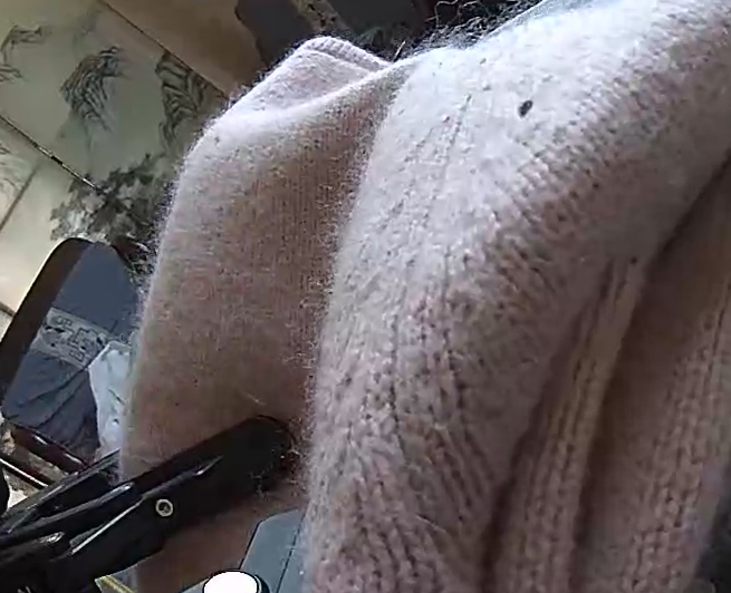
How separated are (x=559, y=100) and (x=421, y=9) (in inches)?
60.55

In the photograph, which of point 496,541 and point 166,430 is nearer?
point 496,541

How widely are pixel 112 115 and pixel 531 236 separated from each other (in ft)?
7.33

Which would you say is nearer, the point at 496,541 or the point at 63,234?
the point at 496,541

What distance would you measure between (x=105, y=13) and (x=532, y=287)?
91.09 inches

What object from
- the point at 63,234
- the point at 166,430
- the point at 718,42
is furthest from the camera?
the point at 63,234

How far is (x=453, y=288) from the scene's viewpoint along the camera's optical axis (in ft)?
0.23

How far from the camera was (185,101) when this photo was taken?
2.15 metres

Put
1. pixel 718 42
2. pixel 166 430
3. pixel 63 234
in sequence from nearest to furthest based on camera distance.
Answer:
1. pixel 718 42
2. pixel 166 430
3. pixel 63 234

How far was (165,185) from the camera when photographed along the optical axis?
2.15 metres

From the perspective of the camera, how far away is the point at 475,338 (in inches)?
2.68

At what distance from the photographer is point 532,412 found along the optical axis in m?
0.07

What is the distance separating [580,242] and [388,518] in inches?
1.37

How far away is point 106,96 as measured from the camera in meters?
2.05

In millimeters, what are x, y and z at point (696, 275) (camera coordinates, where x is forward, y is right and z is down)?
(73, 38, -2)

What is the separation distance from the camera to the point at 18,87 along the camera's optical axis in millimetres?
1925

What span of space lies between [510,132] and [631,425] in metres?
0.04

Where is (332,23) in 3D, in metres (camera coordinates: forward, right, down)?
(1.666, -0.099, -0.695)

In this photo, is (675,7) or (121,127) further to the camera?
(121,127)

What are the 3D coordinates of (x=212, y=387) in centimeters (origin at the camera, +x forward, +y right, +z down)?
(16.8, -3.8, 2.3)

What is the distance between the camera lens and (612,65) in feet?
0.23

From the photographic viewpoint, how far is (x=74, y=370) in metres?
1.63
